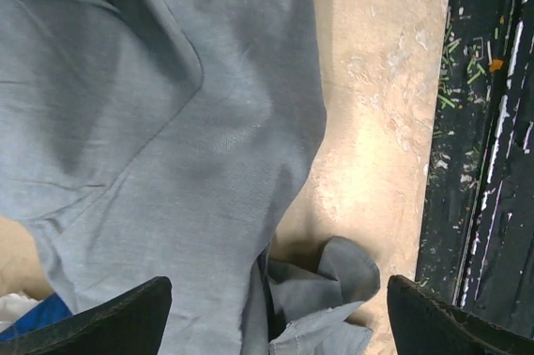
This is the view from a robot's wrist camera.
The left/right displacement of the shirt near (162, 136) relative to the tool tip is five centimetres left.
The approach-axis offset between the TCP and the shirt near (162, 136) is six centimetres.
